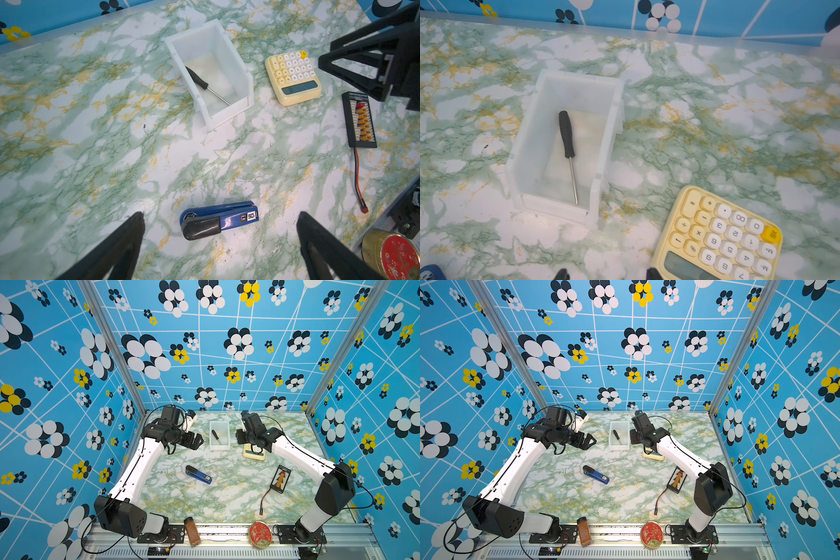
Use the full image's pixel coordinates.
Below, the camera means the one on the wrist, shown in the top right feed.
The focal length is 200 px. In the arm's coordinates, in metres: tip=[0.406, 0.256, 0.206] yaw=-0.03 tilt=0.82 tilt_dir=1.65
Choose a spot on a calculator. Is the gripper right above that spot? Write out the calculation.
Calculator: pixel (719, 260)
Spot straight below the gripper: (616, 255)
Gap right in the image ≈ 0.120 m
Gap up in the image ≈ -0.004 m
Image right, in the arm's axes = (cos(yaw), sin(yaw)) = (cos(-0.03), sin(-0.03)) = (1.000, -0.030)
Image up, in the arm's axes = (-sin(yaw), cos(yaw)) = (0.030, 1.000)
Move = gap right × image right + gap up × image up = 0.120 × (1.000, -0.030) + (-0.004) × (0.030, 1.000) = (0.120, -0.008) m
New position = tip + move = (0.406, 0.256) + (0.120, -0.008) = (0.526, 0.248) m
Distance to move = √(0.120² + (-0.008)²) = 0.120 m
Lined up (within 0.02 m)? 0.120 ≥ 0.02, so no
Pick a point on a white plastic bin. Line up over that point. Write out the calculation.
White plastic bin: pixel (580, 80)
Spot straight below the gripper: (616, 255)
Gap right in the image ≈ -0.037 m
Gap up in the image ≈ 0.207 m
Image right, in the arm's axes = (cos(yaw), sin(yaw)) = (cos(-0.03), sin(-0.03)) = (1.000, -0.030)
Image up, in the arm's axes = (-sin(yaw), cos(yaw)) = (0.030, 1.000)
Move = gap right × image right + gap up × image up = -0.037 × (1.000, -0.030) + 0.207 × (0.030, 1.000) = (-0.031, 0.208) m
New position = tip + move = (0.406, 0.256) + (-0.031, 0.208) = (0.375, 0.464) m
Distance to move = √((-0.031)² + 0.208²) = 0.210 m
Lined up before the move (within 0.02 m)? 0.210 ≥ 0.02, so no
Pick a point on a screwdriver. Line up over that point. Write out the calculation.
Screwdriver: pixel (567, 146)
Spot straight below the gripper: (616, 255)
Gap right in the image ≈ -0.069 m
Gap up in the image ≈ 0.148 m
Image right, in the arm's axes = (cos(yaw), sin(yaw)) = (cos(-0.03), sin(-0.03)) = (1.000, -0.030)
Image up, in the arm's axes = (-sin(yaw), cos(yaw)) = (0.030, 1.000)
Move = gap right × image right + gap up × image up = -0.069 × (1.000, -0.030) + 0.148 × (0.030, 1.000) = (-0.065, 0.150) m
New position = tip + move = (0.406, 0.256) + (-0.065, 0.150) = (0.341, 0.406) m
Distance to move = √((-0.065)² + 0.150²) = 0.163 m
Lined up before the move (within 0.02 m)? 0.163 ≥ 0.02, so no
